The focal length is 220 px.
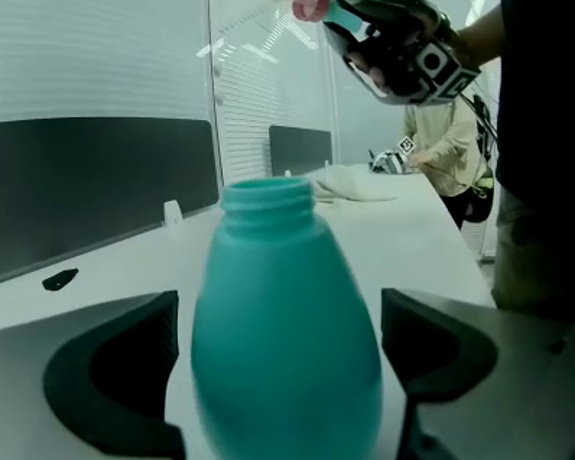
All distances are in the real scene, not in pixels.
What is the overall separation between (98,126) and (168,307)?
16.49 inches

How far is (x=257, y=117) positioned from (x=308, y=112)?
486 mm

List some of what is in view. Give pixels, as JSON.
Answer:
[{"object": "bottle", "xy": [285, 339]}]

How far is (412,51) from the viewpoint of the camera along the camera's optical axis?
16.6cm

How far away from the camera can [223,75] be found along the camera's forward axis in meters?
0.554

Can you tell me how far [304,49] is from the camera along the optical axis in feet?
3.177

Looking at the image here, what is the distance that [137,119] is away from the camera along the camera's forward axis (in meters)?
0.362

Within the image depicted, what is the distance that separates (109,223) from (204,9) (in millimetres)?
649

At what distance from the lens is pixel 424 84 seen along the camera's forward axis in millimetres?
181

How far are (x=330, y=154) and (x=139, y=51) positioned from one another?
130.9cm

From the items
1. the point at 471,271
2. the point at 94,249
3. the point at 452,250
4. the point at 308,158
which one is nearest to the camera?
the point at 471,271

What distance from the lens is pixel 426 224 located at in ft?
1.207

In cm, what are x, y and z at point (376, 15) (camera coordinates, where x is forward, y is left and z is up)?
(13.2, -8.5, 19.3)

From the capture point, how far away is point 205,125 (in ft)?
1.715

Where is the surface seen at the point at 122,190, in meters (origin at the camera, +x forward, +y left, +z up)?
(0.367, 0.330, 0.067)

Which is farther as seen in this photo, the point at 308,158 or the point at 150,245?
the point at 308,158

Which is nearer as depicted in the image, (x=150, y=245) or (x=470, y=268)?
(x=470, y=268)

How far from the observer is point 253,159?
0.751m
